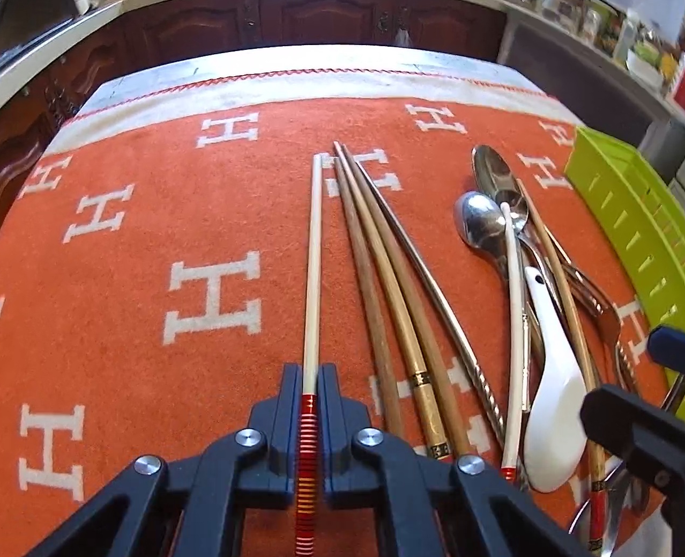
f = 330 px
How much farther off is the surface at [494, 157] than the surface at [529, 475]? Measure in centimetres. About 8.9 centimetres.
is the surface at [283, 14] closer than 100 centimetres to the camera
Yes or no? Yes.
What's the depth of the surface at [431, 130] in this frame? Measure in centimetres. About 25.0 centimetres.
Range to the surface at [259, 160]? Measure in centimetres. About 20.7 centimetres.
